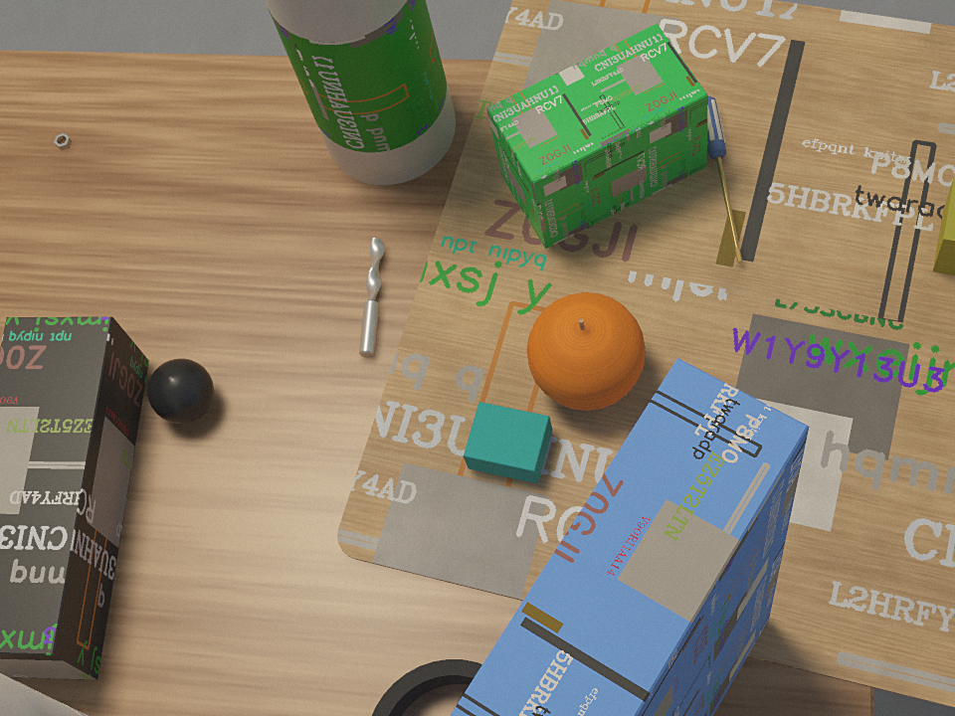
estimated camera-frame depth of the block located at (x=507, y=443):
836 millimeters
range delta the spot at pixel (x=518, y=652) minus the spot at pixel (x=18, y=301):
-435 millimeters
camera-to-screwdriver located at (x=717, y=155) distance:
911 millimeters
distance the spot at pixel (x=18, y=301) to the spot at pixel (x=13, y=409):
129 millimeters
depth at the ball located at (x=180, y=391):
863 millimeters
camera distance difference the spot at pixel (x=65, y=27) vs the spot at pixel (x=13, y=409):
1209 millimeters
